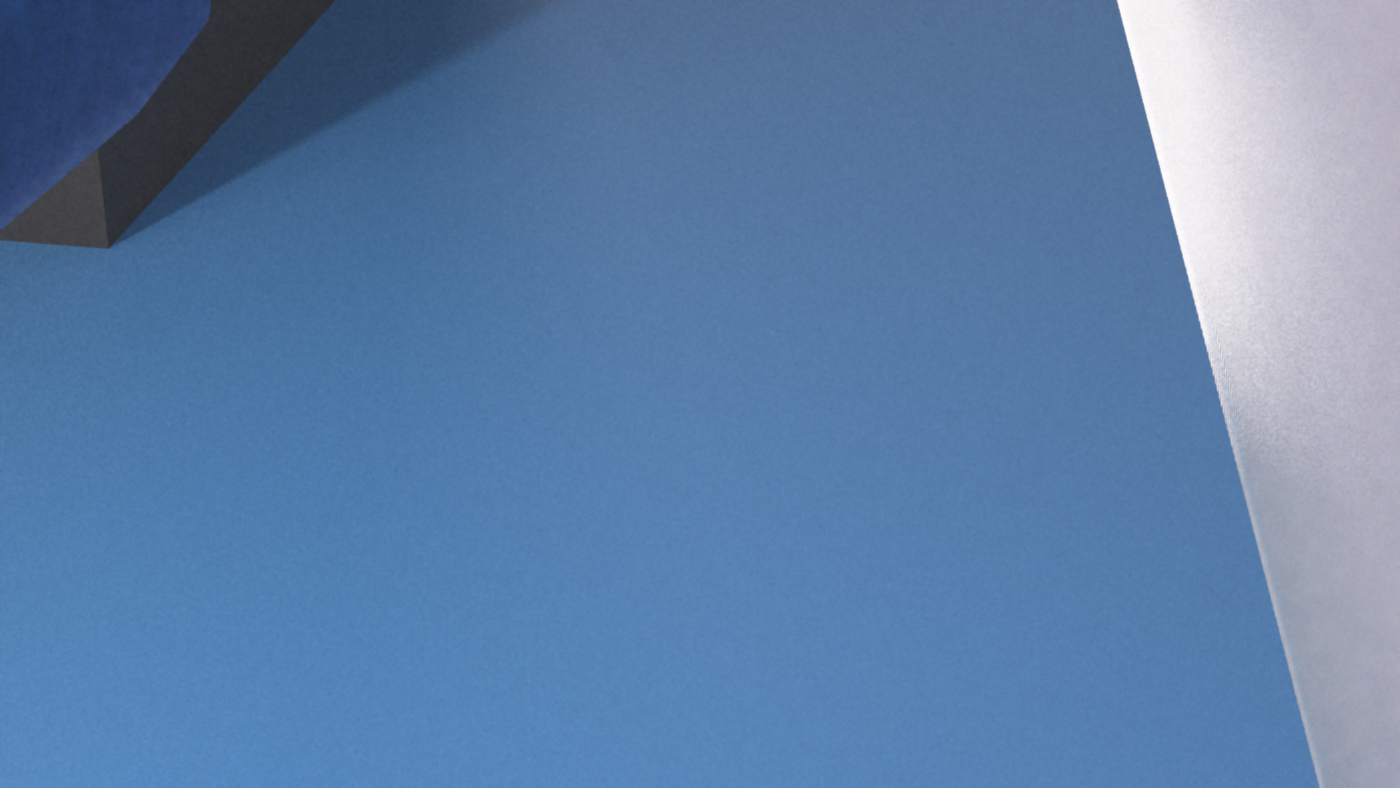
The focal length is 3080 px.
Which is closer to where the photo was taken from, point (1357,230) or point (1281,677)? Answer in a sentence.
Measured from the camera, the closer of point (1357,230) and point (1281,677) is point (1357,230).
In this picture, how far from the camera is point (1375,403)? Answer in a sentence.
Point (1375,403) is at a depth of 39 centimetres.
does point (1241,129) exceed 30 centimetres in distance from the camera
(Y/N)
Y
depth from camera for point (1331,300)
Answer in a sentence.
The depth at point (1331,300) is 39 centimetres.
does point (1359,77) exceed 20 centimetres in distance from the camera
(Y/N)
Y
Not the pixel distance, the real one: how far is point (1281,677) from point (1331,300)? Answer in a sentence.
distance from point (1281,677) to point (1331,300) is roughly 53 centimetres
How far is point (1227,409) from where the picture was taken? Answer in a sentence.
From where the picture was taken, point (1227,409) is about 42 centimetres away.
